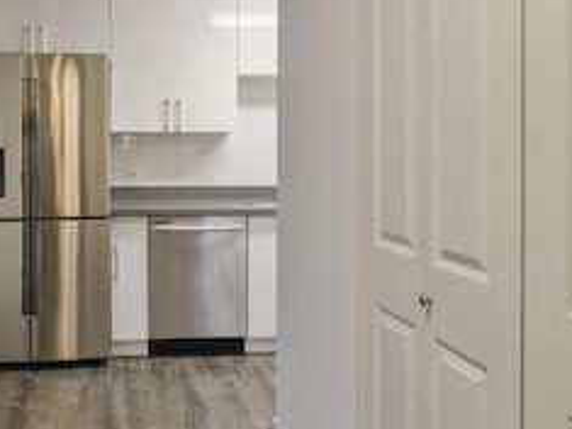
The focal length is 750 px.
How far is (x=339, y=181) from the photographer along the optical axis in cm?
253

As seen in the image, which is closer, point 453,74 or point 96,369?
point 453,74

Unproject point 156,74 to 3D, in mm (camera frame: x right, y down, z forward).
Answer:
(-839, -905, 4739)

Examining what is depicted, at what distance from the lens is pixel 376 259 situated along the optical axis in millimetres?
2326

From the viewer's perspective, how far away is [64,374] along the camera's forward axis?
4291 mm

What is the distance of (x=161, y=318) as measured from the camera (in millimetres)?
4699

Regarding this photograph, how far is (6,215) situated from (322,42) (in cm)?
244

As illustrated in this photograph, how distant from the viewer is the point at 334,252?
8.61 feet

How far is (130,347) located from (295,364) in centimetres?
183

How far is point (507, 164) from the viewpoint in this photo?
1.61m

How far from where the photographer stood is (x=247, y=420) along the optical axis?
3.71 meters

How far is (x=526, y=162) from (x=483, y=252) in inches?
10.3

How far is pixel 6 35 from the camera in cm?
441

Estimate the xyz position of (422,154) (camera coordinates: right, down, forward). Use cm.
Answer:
(34, -16, 199)

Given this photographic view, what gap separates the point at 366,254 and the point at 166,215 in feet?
8.12

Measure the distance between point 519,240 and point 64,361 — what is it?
343cm

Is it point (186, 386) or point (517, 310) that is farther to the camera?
point (186, 386)

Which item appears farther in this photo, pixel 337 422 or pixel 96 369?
pixel 96 369

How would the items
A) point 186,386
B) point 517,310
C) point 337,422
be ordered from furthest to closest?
1. point 186,386
2. point 337,422
3. point 517,310

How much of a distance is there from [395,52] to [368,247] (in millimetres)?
606

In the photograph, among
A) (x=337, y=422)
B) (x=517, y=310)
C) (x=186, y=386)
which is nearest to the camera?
(x=517, y=310)

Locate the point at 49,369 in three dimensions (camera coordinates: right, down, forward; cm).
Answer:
(-140, 90, 436)

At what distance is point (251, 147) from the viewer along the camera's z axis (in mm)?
5066
